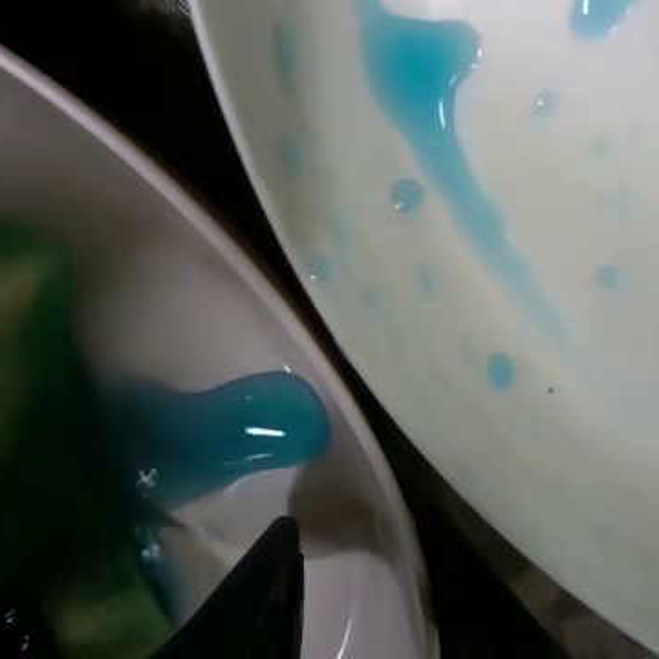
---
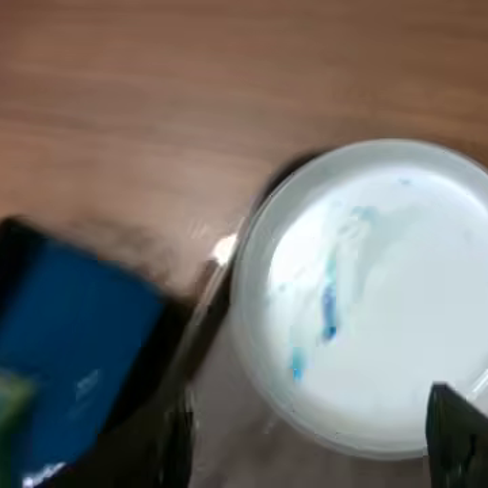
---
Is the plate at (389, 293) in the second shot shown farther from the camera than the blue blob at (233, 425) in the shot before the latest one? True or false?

true

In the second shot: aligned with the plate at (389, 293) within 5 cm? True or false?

false

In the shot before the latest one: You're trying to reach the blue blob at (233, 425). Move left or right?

left

